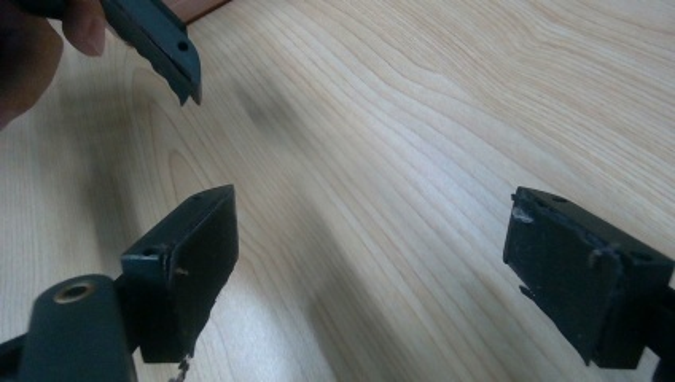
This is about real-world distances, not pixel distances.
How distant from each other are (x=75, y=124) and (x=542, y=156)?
25.0 centimetres

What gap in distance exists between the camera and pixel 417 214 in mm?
134

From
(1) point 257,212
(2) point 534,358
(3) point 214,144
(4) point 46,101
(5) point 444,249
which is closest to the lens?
(2) point 534,358

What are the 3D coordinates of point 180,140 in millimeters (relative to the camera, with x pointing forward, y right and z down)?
(182, -82, -26)

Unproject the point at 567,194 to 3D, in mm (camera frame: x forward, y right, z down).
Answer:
(125, 84, 2)

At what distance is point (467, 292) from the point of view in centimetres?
11.6

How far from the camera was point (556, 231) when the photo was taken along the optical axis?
0.242 ft

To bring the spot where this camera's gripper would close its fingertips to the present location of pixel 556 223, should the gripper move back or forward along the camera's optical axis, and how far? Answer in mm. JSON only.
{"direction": "back", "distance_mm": 39}

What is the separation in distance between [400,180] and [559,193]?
0.06 metres

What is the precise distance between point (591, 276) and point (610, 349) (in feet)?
0.04

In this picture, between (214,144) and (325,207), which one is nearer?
(325,207)

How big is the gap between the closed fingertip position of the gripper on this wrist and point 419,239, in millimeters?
29

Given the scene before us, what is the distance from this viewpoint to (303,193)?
0.15 metres

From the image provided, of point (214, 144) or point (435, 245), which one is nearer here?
point (435, 245)

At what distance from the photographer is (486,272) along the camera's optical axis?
0.12 m

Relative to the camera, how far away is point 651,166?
0.406 ft

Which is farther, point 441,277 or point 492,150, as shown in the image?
point 492,150

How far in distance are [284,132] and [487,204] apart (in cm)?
9.7

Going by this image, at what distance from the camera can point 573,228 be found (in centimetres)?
7.0

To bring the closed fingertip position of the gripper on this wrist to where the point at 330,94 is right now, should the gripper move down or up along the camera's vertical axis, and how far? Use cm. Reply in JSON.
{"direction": "up", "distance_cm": 5.5}

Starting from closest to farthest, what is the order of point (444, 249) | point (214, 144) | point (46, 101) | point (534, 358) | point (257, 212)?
point (534, 358) → point (444, 249) → point (257, 212) → point (214, 144) → point (46, 101)

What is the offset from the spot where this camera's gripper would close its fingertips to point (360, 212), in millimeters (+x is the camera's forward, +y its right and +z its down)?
(27, 1, 2)

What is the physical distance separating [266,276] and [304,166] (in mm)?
51

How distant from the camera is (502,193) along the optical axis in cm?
13.1

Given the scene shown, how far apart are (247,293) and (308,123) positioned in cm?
8.4

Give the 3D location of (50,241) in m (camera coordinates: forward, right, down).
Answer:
(0.165, -0.138, 0.024)

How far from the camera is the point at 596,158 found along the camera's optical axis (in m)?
0.13
